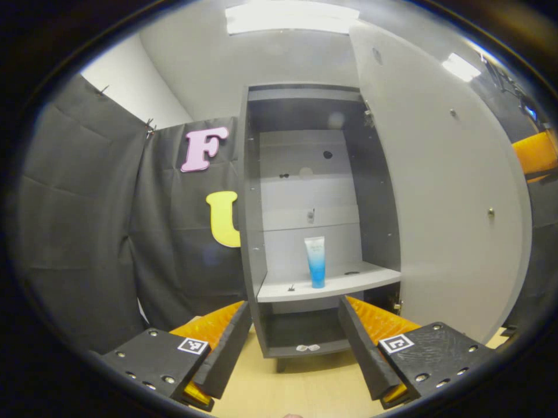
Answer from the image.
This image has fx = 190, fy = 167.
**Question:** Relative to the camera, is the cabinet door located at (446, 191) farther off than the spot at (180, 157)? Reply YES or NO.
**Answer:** NO

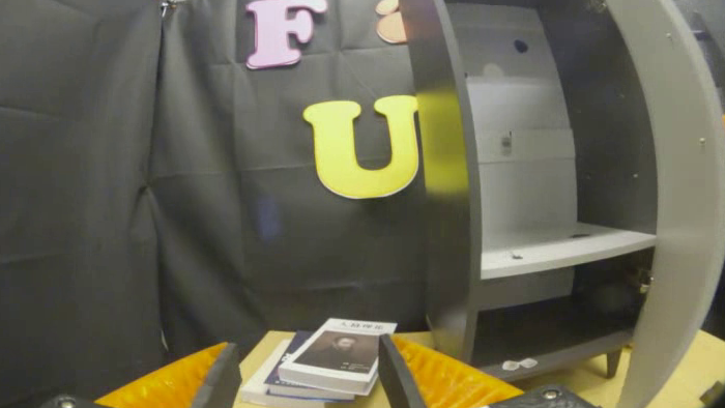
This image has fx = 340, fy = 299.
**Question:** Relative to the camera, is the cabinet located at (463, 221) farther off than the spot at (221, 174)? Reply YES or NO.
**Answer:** NO

